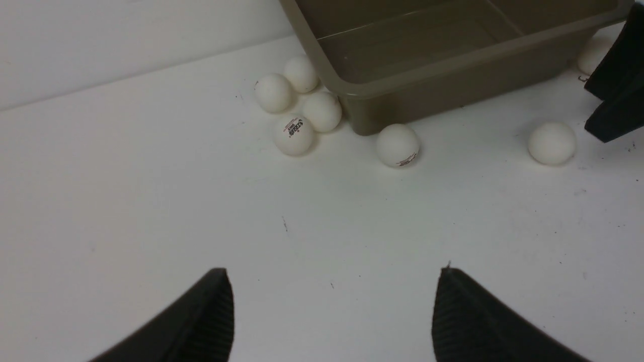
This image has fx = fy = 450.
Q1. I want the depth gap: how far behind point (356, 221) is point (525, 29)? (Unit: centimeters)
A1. 14.5 cm.

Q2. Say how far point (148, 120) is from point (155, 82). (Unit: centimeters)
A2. 6.3 cm.

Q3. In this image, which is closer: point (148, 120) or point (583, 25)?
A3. Point (583, 25).

